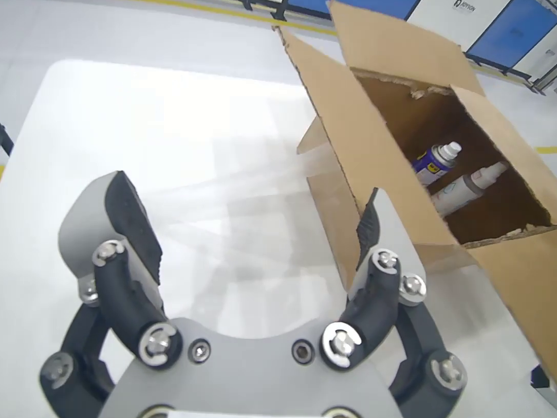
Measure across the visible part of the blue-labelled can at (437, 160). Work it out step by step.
Real span ≈ 4.4 cm
Edges: (429, 148), (446, 172)
Span in the image = √((446 − 429)² + (172 − 148)²) = 29 px
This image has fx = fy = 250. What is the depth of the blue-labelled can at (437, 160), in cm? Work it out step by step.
Depth = focal length × real span ÷ span in the image = 250 × 4.4 ÷ 29 = 37.9 cm
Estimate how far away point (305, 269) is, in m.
0.308
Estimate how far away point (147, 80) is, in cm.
43.2
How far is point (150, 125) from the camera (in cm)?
37.7
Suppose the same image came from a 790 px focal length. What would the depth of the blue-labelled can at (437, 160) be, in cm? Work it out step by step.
Depth = focal length × real span ÷ span in the image = 790 × 4.4 ÷ 29 = 119.9 cm
